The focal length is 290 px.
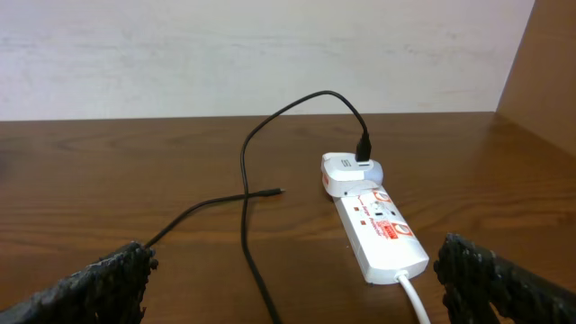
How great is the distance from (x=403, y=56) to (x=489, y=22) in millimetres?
172

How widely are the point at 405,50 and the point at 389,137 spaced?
18.1cm

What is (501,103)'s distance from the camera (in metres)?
0.65

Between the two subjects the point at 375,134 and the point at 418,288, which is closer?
the point at 418,288

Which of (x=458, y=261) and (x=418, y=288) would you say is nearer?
(x=458, y=261)

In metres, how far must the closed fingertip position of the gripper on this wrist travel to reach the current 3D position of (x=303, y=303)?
0.19

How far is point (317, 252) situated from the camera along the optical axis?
31.0 cm

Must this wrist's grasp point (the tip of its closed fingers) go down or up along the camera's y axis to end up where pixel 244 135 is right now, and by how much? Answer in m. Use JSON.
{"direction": "up", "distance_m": 0.082}

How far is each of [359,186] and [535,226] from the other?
0.725 ft

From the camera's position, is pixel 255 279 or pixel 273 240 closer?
pixel 255 279

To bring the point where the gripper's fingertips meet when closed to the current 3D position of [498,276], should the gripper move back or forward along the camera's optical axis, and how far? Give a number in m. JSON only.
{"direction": "back", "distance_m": 0.026}

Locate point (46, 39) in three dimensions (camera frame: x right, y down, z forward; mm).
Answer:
(-415, -211, 503)

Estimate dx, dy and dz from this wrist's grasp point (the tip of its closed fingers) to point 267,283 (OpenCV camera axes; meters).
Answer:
(-0.016, 0.082, 0.182)

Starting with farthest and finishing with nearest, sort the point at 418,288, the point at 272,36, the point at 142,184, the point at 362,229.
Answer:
the point at 272,36
the point at 142,184
the point at 362,229
the point at 418,288

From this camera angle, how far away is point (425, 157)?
487mm

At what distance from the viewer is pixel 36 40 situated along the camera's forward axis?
0.50 metres

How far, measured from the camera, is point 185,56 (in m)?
0.54

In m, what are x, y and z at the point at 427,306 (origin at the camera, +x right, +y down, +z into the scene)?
(0.125, 0.129, 0.256)

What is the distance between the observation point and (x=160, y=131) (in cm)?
54.9

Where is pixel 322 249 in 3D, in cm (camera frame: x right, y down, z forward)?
(4.0, 9.5, 31.3)

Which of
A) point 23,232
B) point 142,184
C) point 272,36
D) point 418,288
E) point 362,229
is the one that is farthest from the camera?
point 272,36

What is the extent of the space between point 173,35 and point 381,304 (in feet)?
1.72

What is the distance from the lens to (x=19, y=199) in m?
0.38

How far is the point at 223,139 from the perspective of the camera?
52.9 centimetres

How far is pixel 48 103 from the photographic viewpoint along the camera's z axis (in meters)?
0.56

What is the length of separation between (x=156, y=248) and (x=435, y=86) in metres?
0.61

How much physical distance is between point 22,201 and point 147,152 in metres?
0.17
